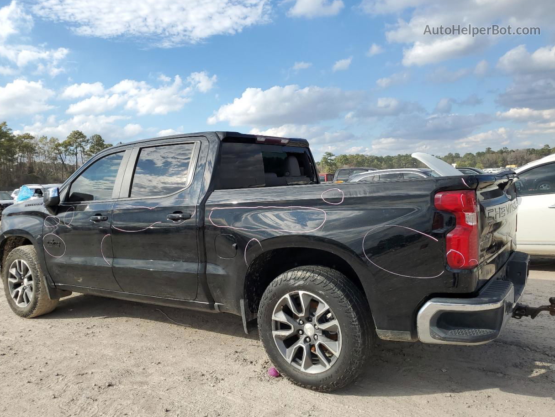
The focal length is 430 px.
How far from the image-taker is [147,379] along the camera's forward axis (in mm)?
3230

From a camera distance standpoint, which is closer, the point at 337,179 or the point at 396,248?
the point at 396,248

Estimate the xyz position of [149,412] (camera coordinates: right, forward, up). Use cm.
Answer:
(-83, 276, -132)

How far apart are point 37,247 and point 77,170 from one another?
96 cm

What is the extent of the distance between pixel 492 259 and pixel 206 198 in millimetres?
2148

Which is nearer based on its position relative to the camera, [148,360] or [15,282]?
[148,360]

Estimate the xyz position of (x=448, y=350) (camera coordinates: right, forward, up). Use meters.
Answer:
(1.47, 3.64, -1.22)

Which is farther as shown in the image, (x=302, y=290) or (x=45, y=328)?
(x=45, y=328)

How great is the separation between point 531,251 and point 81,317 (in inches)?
243

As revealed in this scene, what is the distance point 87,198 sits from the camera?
14.3 feet

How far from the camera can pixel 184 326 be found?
4.43 m

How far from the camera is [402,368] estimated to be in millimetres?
3312

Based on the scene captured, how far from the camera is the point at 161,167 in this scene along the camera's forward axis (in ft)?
12.8

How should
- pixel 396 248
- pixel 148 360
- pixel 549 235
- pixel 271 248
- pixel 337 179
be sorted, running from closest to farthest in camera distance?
pixel 396 248 < pixel 271 248 < pixel 148 360 < pixel 549 235 < pixel 337 179

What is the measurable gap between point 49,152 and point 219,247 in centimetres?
6749

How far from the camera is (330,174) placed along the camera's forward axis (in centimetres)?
2437

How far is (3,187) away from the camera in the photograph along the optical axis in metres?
52.8

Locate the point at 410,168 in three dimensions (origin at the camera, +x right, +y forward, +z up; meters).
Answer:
(3.66, 11.72, 1.11)

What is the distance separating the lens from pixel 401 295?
8.58 feet

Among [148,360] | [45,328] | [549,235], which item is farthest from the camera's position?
[549,235]

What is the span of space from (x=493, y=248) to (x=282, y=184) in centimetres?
205

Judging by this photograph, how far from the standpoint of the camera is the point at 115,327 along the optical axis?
14.8ft

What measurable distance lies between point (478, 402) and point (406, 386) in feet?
1.56
